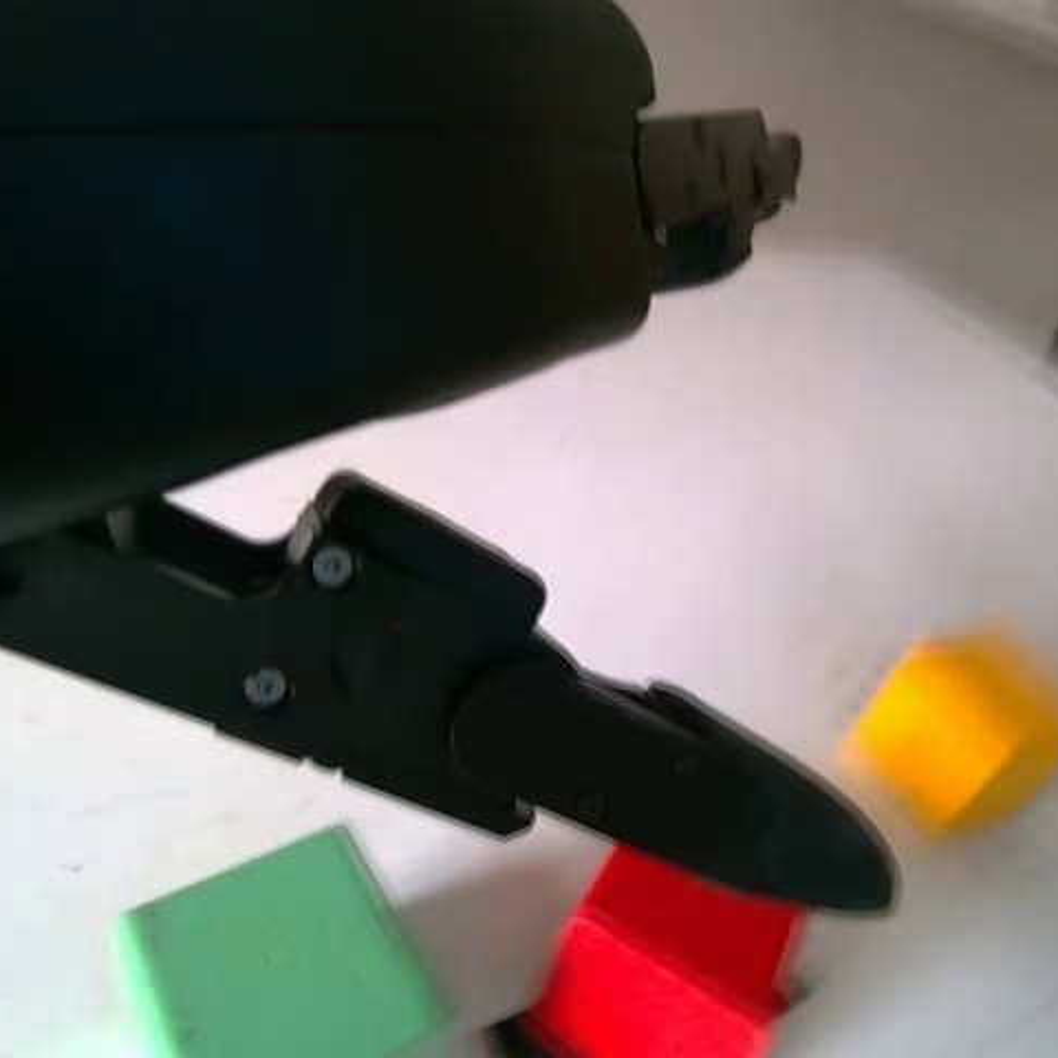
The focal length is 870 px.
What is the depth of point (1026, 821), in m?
0.288
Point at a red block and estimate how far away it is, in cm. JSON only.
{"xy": [666, 970], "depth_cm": 17.5}
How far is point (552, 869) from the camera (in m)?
0.229
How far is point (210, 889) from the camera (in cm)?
16.4
